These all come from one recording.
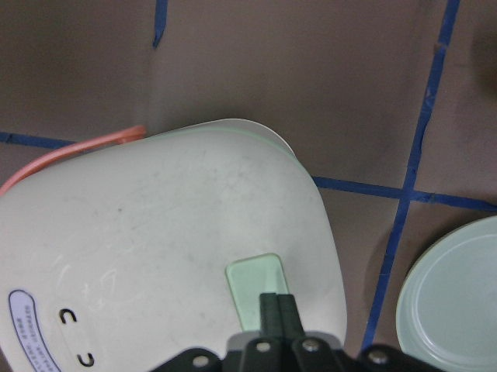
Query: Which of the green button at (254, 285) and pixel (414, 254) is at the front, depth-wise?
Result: The green button at (254, 285)
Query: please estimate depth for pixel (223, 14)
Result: 311 millimetres
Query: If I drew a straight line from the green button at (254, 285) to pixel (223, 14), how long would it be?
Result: 245 millimetres
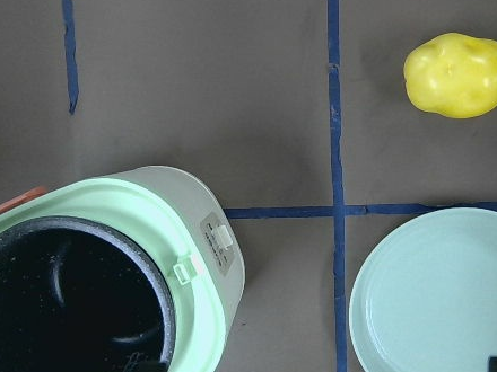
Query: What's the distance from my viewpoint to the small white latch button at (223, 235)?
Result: 423 millimetres
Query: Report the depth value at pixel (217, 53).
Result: 485 millimetres
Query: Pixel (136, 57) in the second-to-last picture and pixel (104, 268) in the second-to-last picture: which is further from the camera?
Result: Pixel (136, 57) in the second-to-last picture
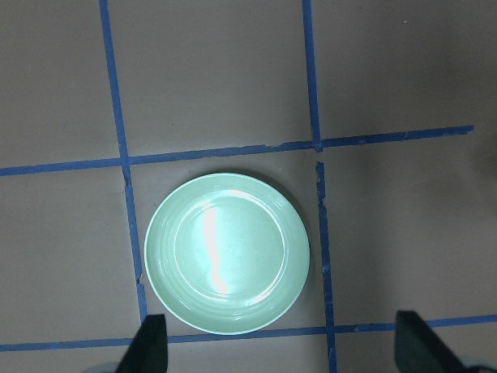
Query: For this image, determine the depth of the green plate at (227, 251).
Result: 484 millimetres
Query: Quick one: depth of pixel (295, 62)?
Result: 453 millimetres
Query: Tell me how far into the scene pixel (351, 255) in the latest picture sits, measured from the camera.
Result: 479 millimetres
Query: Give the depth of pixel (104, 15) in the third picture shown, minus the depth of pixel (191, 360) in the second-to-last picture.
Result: 127 millimetres
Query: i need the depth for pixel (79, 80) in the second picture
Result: 506 millimetres
